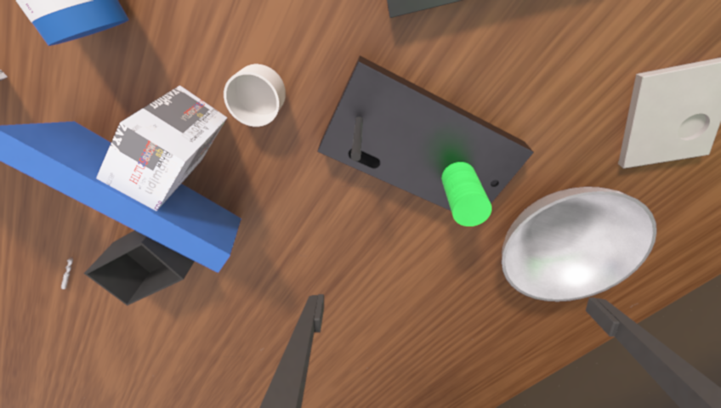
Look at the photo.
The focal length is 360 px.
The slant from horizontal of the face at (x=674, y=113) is 0 degrees.
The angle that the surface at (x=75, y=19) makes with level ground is 30 degrees.
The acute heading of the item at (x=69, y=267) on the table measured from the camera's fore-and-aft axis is 30 degrees.
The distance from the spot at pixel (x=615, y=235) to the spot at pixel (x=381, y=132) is 264 millimetres.
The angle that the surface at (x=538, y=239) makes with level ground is 1 degree.
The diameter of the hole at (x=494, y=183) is 8 millimetres.
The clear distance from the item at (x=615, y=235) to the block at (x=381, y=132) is 29 millimetres.
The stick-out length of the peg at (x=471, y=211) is 54 millimetres.
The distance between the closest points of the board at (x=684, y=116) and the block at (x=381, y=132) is 85 millimetres.
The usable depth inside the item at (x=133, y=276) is 48 millimetres.
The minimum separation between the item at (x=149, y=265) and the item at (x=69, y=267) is 63 millimetres.
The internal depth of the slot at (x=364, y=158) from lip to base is 22 millimetres.
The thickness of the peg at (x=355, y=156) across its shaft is 6 millimetres.
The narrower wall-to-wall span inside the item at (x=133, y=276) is 51 millimetres.
